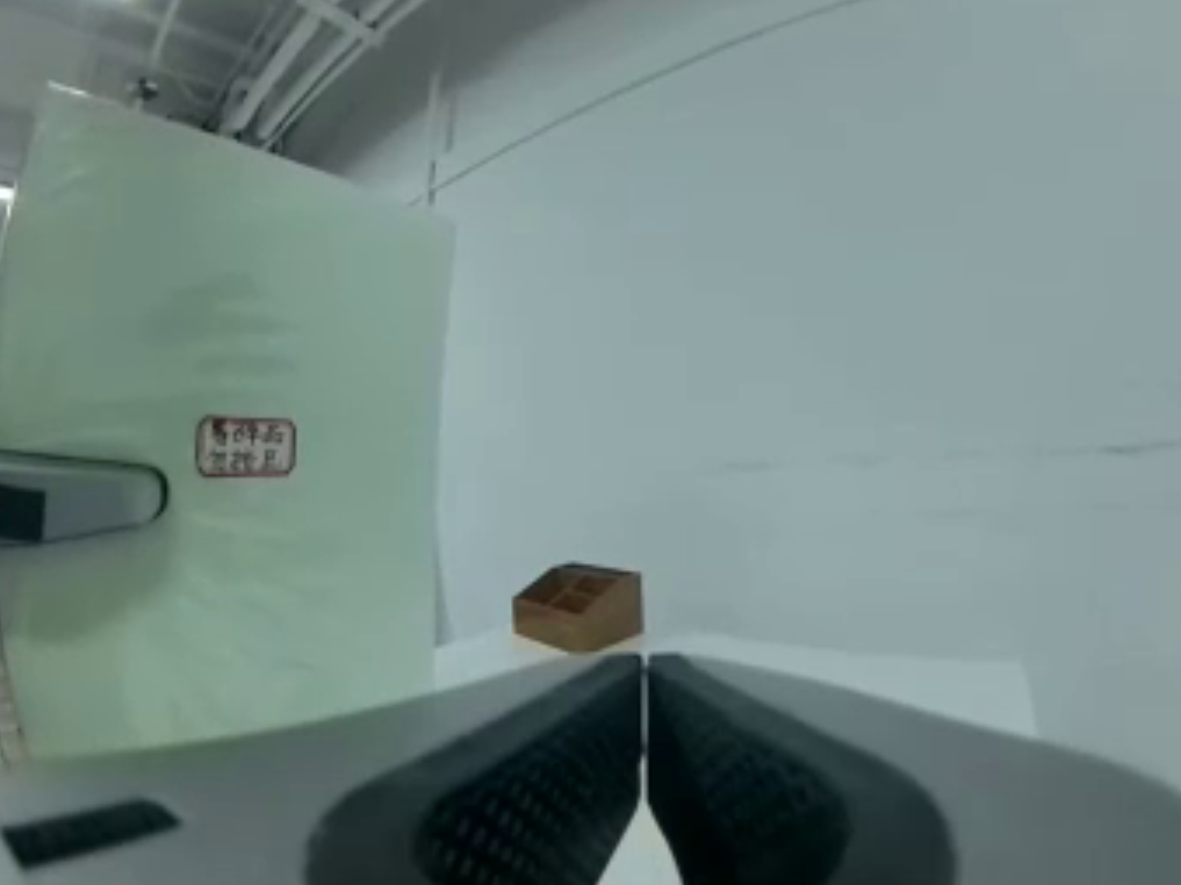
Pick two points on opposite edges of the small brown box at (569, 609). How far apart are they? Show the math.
True size: about 24.2 cm
Endpoints: (513, 609), (642, 609)
Size in the image = 642 - 513 = 129 px
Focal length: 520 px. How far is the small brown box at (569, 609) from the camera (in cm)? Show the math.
Depth = focal length * true size / size in the image = 520 * 24.2 / 129 = 97.6 cm
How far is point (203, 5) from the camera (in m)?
2.07
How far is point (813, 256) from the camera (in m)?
1.08
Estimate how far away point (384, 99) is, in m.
2.36
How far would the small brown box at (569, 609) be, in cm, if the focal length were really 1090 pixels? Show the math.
Depth = focal length * true size / size in the image = 1090 * 24.2 / 129 = 204.5 cm
